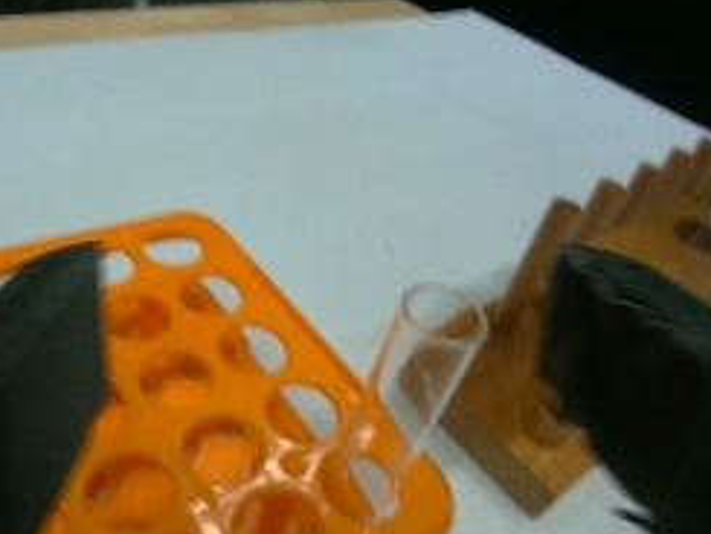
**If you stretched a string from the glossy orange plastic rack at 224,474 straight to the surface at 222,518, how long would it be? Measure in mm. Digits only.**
14

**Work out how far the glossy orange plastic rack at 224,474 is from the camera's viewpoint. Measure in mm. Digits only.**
139

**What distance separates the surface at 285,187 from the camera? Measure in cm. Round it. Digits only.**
32

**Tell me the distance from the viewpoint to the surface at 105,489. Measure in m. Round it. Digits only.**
0.13

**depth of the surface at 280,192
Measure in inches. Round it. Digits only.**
12

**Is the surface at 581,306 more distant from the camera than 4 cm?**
yes

